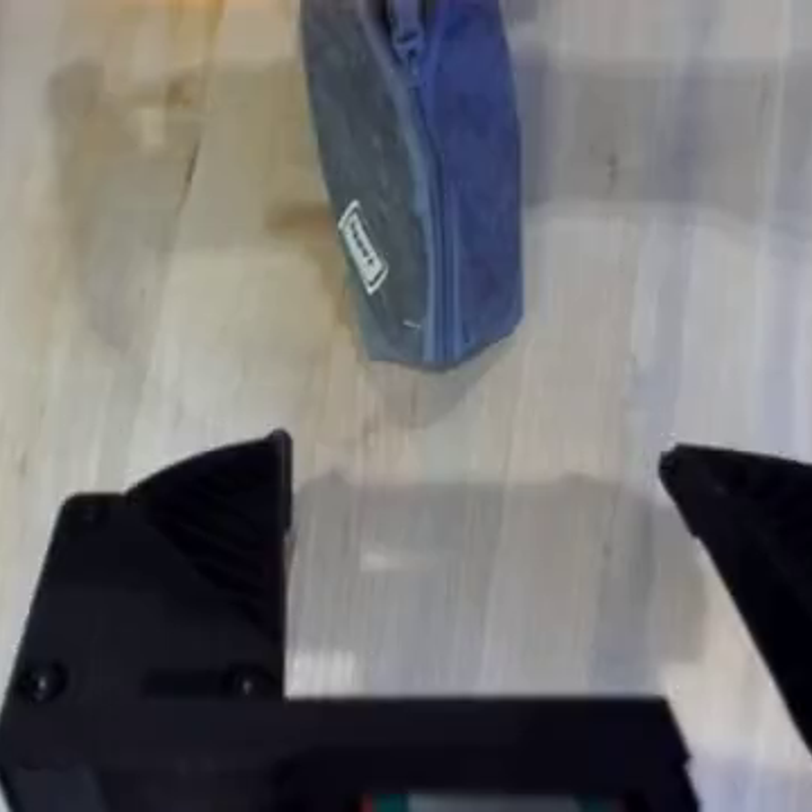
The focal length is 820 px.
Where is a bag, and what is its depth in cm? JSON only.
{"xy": [407, 57], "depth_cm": 31.6}
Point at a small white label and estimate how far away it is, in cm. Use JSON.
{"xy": [368, 258], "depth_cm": 37.4}
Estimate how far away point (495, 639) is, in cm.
36.6
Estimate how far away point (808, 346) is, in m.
0.367
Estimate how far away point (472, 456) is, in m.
0.382
